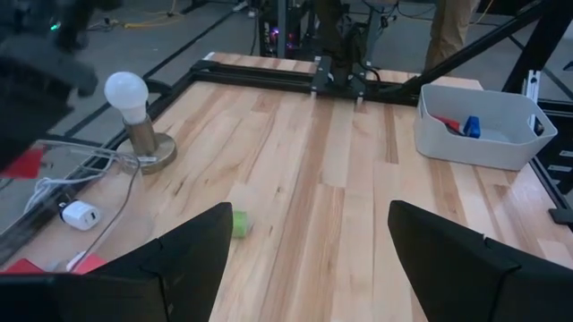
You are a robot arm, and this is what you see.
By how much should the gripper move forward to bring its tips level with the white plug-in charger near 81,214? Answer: Approximately 24.0 cm.
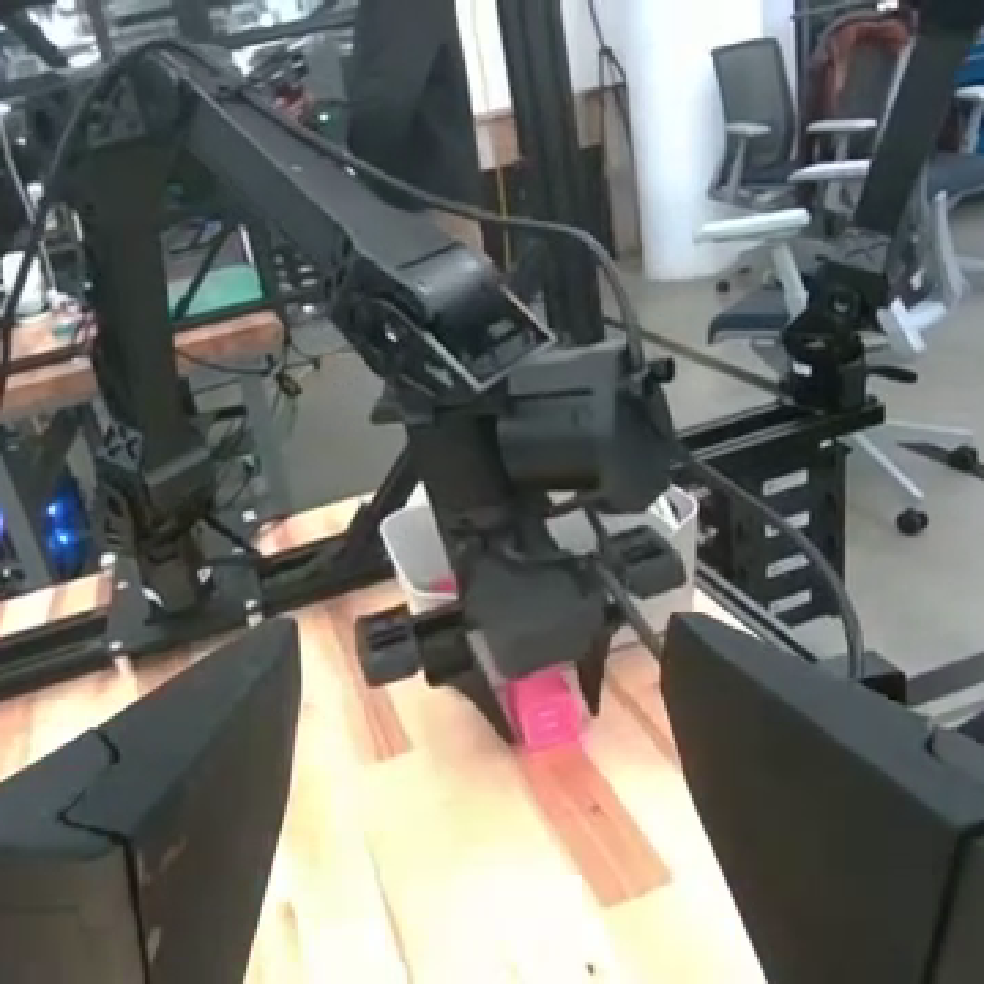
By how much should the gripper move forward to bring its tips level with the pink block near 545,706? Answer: Approximately 34.6 cm.
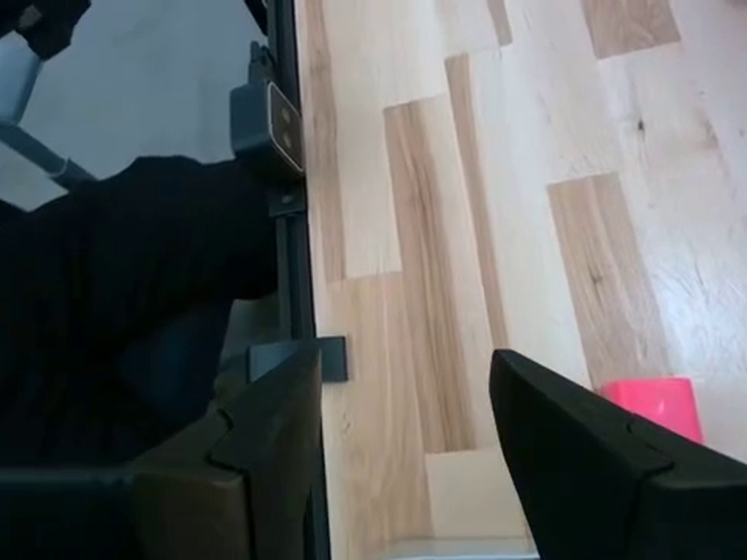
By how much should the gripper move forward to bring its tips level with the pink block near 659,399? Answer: Approximately 8.7 cm.
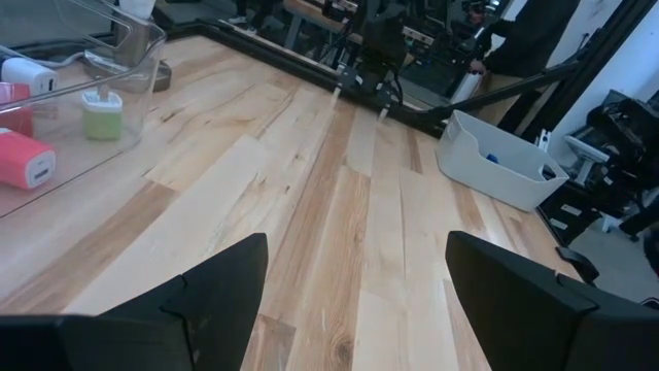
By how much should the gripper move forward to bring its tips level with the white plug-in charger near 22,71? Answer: Approximately 22.8 cm.
